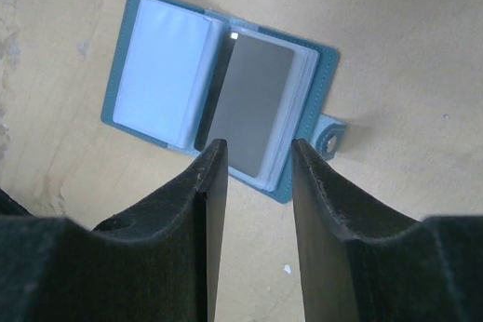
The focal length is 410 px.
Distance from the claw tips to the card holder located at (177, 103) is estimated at 145 mm.
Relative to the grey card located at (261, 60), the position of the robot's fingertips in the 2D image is lower.
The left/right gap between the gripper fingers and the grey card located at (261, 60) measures 1 mm right.
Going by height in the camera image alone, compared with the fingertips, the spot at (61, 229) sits lower.
